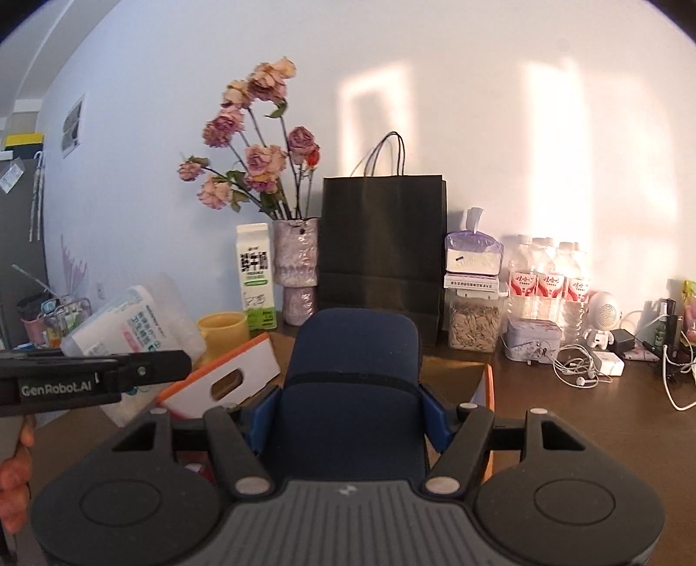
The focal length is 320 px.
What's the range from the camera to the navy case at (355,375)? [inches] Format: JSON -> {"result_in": 5.0}
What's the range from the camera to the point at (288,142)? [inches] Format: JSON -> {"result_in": 21.4}
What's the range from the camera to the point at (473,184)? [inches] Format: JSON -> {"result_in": 24.2}
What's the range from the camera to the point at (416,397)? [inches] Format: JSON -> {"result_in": 4.8}
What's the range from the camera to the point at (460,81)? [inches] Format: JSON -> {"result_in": 21.6}
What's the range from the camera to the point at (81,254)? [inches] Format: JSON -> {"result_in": 53.3}
